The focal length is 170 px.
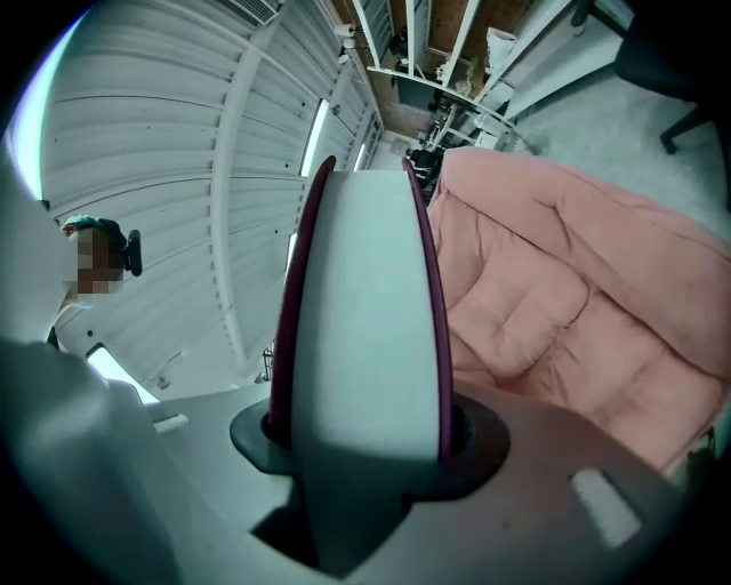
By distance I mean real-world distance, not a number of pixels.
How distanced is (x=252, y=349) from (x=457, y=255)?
14.357 feet

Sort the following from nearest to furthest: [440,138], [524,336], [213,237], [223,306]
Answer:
[524,336]
[213,237]
[223,306]
[440,138]

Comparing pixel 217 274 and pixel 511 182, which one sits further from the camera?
pixel 217 274

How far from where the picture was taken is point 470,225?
1.364 feet

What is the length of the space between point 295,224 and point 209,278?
217.6 cm

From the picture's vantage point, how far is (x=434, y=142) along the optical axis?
10.590 feet

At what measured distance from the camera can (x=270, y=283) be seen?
3.46 meters

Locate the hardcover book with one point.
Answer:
(362, 285)

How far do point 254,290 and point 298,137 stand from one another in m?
2.87

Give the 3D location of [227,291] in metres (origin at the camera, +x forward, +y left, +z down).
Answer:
(2.046, 1.976, 0.044)

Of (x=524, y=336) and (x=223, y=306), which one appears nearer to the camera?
(x=524, y=336)

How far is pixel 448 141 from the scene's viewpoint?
3322mm

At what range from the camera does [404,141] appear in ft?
14.57

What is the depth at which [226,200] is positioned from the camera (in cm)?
146.0

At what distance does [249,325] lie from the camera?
10.470 ft

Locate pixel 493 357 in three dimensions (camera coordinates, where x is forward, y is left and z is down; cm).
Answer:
(40.7, -35.6, 19.3)

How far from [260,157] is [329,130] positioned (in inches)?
77.80

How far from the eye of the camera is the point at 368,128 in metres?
4.00
